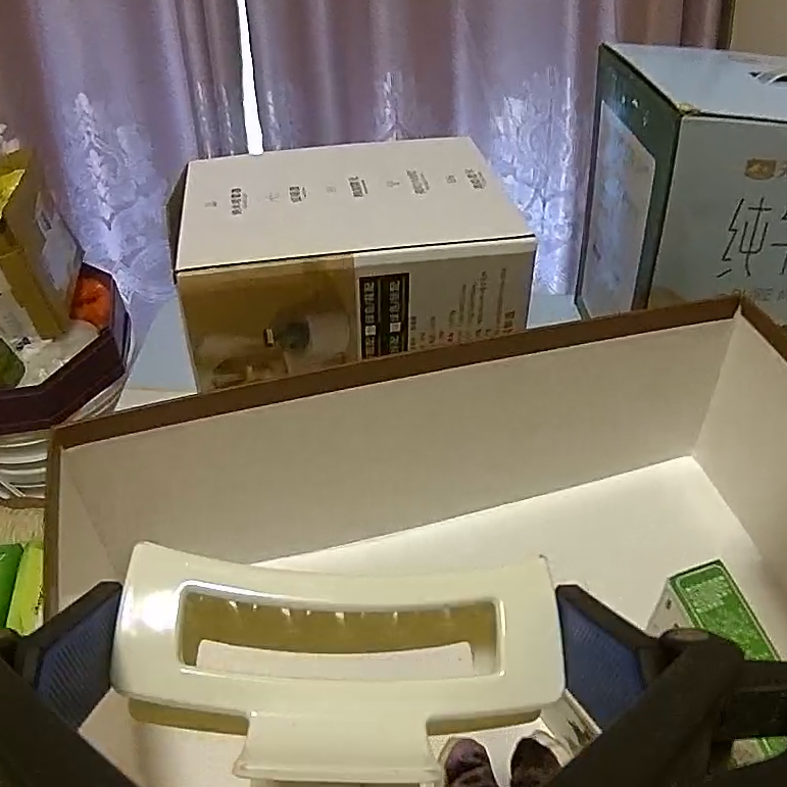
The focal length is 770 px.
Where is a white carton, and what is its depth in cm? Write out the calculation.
Pixel: (335, 252)
Endpoints: (176, 279), (525, 223)
Apparent size = sqrt((525 - 176)^2 + (279 - 223)^2) = 353 px
Real size: about 17.9 cm
Distance = focal length * real size / apparent size = 770 * 17.9 / 353 = 39.0 cm
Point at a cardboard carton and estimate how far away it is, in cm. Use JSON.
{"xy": [737, 174], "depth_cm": 34.6}
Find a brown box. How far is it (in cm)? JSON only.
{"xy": [16, 266], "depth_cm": 84.4}
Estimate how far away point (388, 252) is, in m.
0.365
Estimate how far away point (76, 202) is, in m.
1.400
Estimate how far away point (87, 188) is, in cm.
138.3
